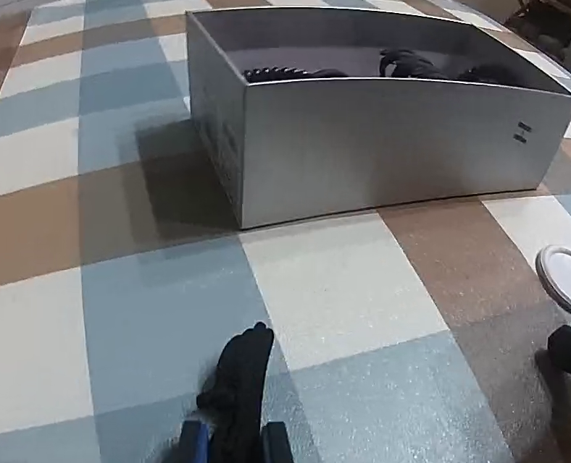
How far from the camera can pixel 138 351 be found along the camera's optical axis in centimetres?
13.6

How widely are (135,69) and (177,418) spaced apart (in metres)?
0.253

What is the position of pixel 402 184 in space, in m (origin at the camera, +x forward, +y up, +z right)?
(0.194, 0.022, 0.052)

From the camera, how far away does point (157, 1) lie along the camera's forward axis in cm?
43.3

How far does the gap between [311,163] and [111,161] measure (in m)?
0.104

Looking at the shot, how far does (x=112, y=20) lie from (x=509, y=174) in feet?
1.217

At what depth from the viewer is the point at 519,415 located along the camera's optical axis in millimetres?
133

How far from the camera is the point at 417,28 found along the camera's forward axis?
0.246 m

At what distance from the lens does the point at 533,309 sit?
0.554 feet

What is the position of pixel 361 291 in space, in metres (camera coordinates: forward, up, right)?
(0.164, -0.022, 0.029)

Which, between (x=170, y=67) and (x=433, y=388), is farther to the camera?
(x=170, y=67)

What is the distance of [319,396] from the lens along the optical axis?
0.433 feet

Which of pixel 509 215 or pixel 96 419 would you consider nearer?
pixel 96 419

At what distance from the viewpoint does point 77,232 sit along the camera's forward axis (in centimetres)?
17.3

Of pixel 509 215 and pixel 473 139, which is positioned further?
pixel 509 215

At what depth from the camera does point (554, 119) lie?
19.6 centimetres

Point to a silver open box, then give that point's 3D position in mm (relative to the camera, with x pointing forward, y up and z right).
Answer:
(377, 138), at (170, 37, 36)

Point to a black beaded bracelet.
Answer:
(242, 373)

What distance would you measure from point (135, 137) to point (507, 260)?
19.4 centimetres
